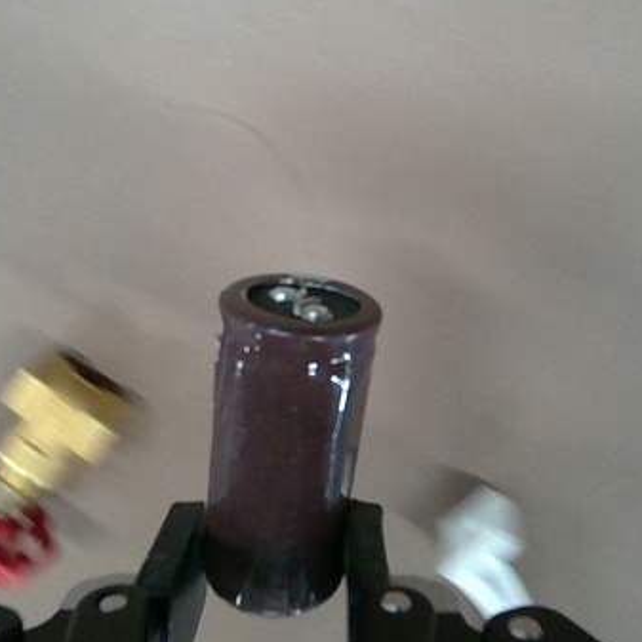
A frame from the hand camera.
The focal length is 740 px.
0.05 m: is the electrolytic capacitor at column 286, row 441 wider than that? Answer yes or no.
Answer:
no
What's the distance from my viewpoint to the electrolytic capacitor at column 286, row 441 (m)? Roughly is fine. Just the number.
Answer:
0.14
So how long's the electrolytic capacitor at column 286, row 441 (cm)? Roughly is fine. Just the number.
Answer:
7
